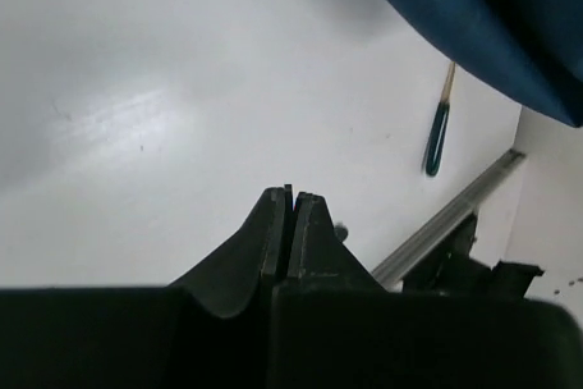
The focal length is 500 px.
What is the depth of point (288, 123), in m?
0.357
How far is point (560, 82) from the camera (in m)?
0.261
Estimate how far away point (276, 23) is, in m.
0.315
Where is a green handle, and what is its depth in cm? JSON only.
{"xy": [441, 118], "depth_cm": 53.9}
